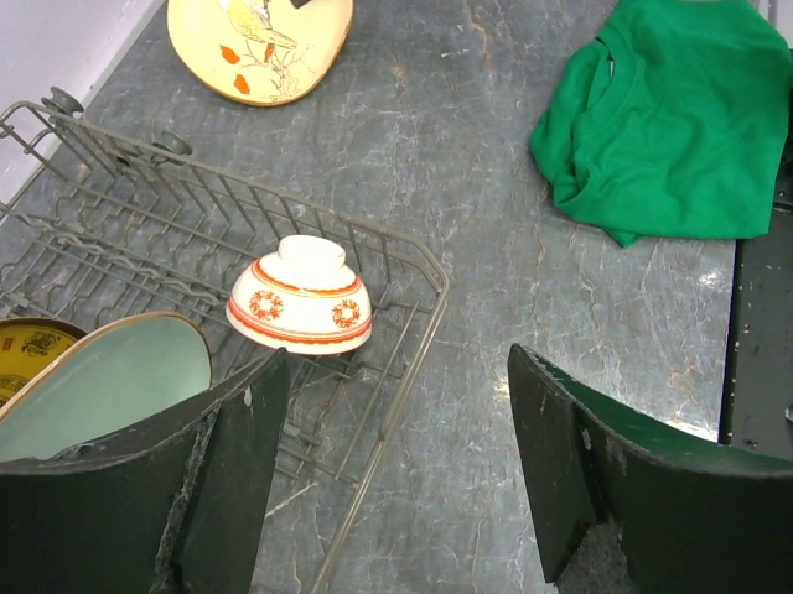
| L/R offset from the fingertips to the bowl at 299,300 | left by 70 mm |
| fingertip plane to the bowl at 299,300 | 133 mm |
| required lateral move for the cloth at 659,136 | right |
| end effector lateral offset to the pale mint-green plate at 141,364 | left by 168 mm |
